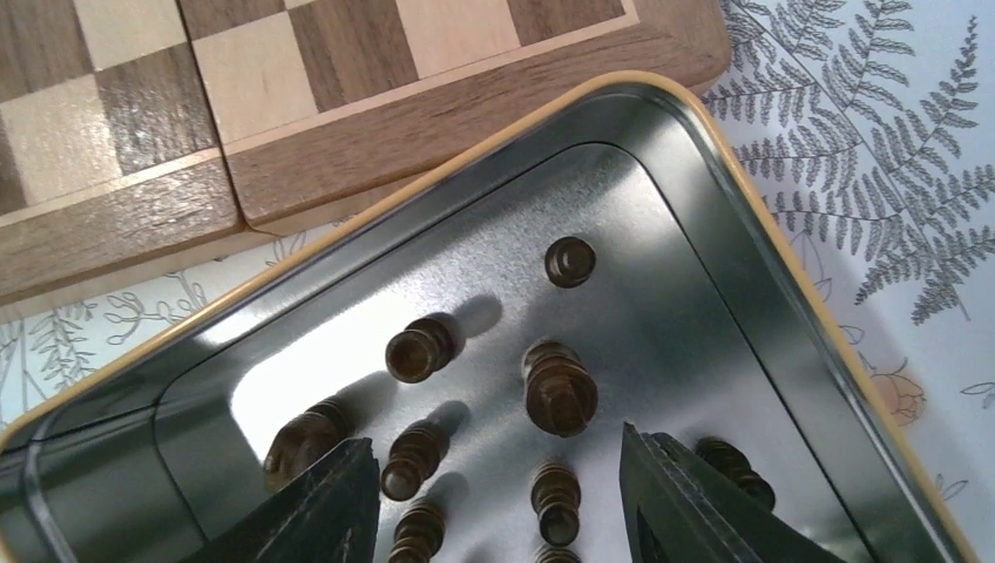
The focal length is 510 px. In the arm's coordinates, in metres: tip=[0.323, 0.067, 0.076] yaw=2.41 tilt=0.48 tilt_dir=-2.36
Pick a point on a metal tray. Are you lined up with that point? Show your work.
Metal tray: at (699, 331)
Going straight down, the gripper lands at: (507, 399)
Offset right in the picture ≈ 0.061 m
Offset up in the picture ≈ 0.021 m
Picture right, in the arm's axes = (cos(yaw), sin(yaw)) = (cos(2.41), sin(2.41)) = (-0.744, 0.668)
Picture up, in the arm's axes = (-sin(yaw), cos(yaw)) = (-0.668, -0.744)
Move = offset right · picture right + offset up · picture up = 0.061 · (-0.744, 0.668) + 0.021 · (-0.668, -0.744) = (-0.059, 0.025) m
New position = tip + move = (0.323, 0.067) + (-0.059, 0.025) = (0.264, 0.092) m
Distance to move = √((-0.059)² + 0.025²) = 0.064 m
Lined up (within 0.02 m)? 0.064 ≥ 0.02, so no
